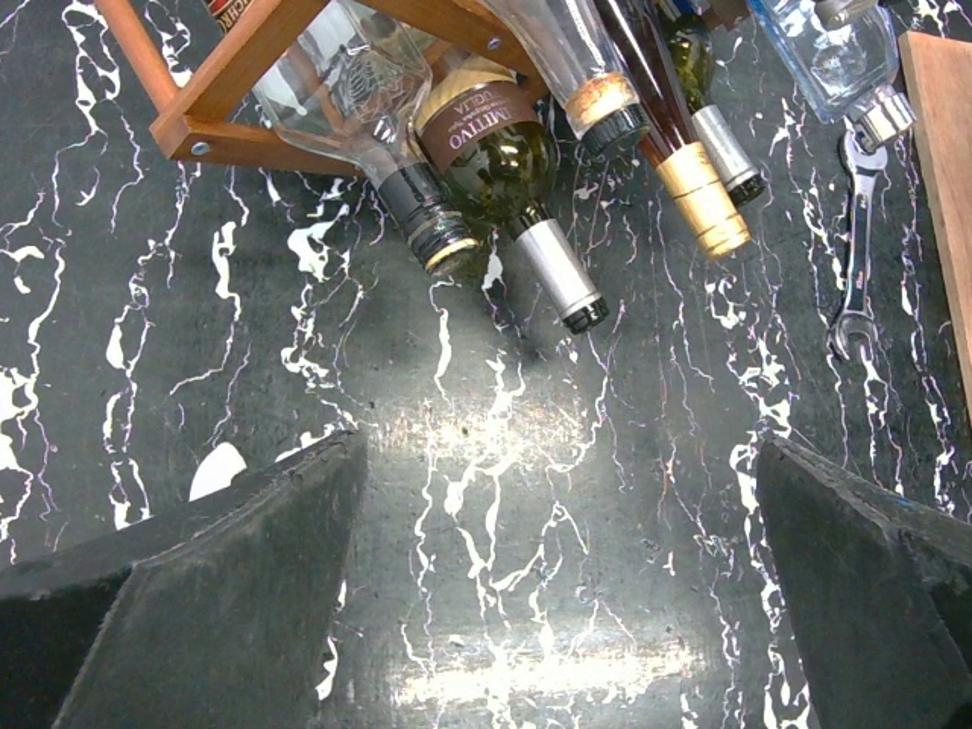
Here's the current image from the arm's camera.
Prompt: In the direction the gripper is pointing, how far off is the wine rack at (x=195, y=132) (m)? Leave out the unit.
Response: 0.170

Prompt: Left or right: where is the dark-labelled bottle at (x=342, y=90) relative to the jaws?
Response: left

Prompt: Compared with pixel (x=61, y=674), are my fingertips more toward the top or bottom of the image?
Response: top

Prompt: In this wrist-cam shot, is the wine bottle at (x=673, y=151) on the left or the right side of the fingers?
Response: right

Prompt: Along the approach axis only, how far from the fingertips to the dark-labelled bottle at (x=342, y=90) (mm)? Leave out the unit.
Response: 206

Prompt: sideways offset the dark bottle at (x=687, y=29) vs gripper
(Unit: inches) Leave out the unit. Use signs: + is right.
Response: 3.2

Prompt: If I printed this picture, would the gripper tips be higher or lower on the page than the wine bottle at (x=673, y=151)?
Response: lower

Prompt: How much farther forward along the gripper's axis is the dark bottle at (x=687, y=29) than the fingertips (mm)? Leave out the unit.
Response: 381

